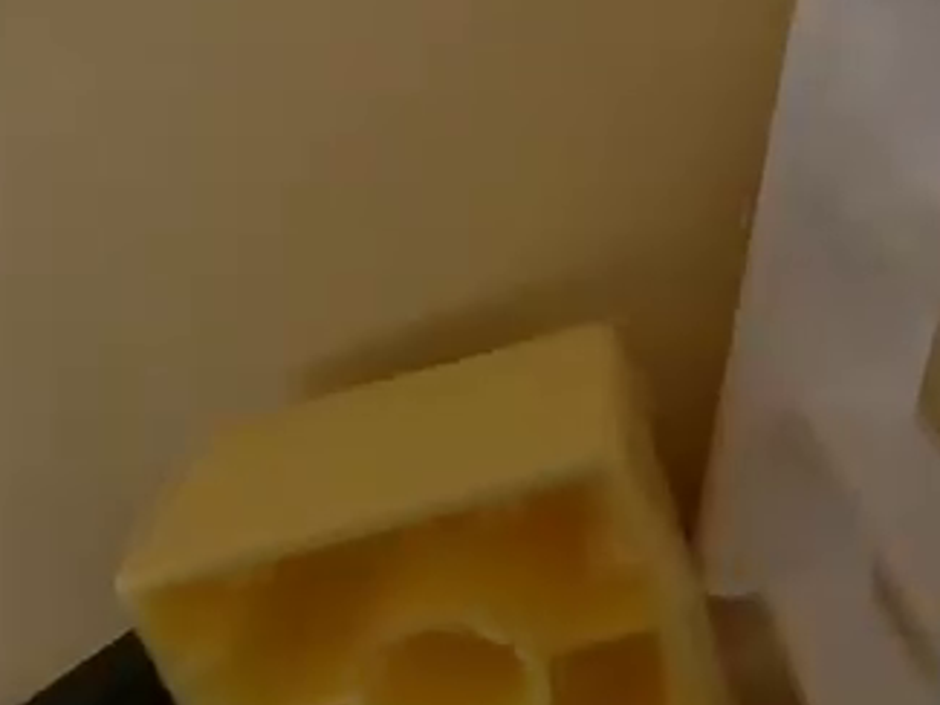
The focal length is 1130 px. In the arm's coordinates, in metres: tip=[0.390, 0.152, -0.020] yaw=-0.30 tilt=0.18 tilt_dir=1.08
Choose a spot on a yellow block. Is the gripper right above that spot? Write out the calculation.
Yellow block: pixel (458, 689)
Going straight down, the gripper lands at: (638, 648)
Gap right in the picture ~ -0.011 m
Gap up in the picture ~ 0.013 m (as if seen from straight overhead; perspective puts the point's pixel below the landing spot)
Picture right, in the arm's axes = (cos(yaw), sin(yaw)) = (cos(-0.30), sin(-0.30)) = (0.955, -0.296)
Picture up, in the arm's axes = (-sin(yaw), cos(yaw)) = (0.296, 0.955)
Move = gap right * picture right + gap up * picture up = -0.011 * (0.955, -0.296) + 0.013 * (0.296, 0.955) = (-0.007, 0.016) m
Target = tip + move = (0.390, 0.152) + (-0.007, 0.016) = (0.383, 0.168) m
Distance to move = sqrt((-0.007)**2 + 0.016**2) = 0.017 m
Lined up (within 0.02 m)? 0.017 < 0.02, so yes
